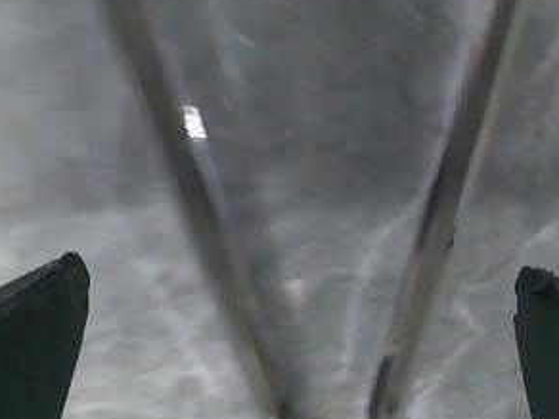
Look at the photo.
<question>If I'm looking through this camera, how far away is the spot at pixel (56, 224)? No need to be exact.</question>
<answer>About 0.17m.</answer>
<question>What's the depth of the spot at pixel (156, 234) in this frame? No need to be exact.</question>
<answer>About 0.17m.</answer>
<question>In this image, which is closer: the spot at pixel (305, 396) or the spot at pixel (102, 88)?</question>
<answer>The spot at pixel (102, 88).</answer>
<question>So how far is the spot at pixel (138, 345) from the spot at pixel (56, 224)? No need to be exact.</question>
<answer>About 0.04m.</answer>
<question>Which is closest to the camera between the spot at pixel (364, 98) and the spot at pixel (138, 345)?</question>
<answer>The spot at pixel (364, 98).</answer>
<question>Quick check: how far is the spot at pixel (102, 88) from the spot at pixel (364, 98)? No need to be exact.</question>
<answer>About 0.05m.</answer>
